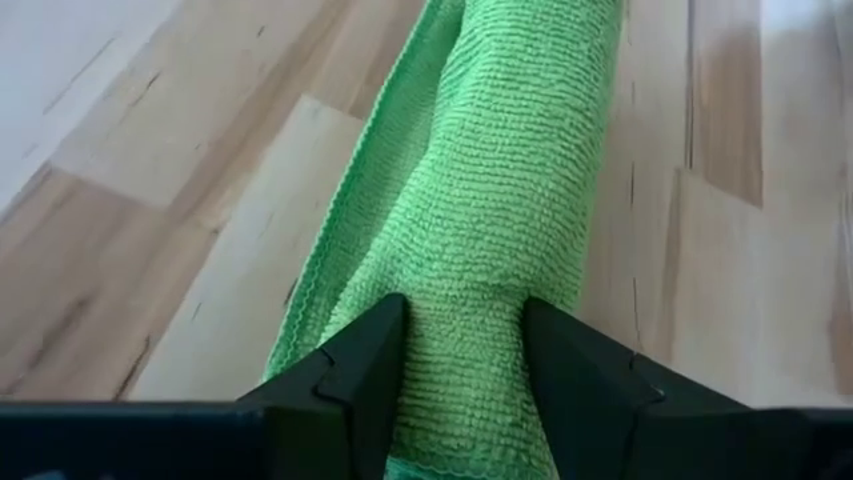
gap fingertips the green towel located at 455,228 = 24 mm.
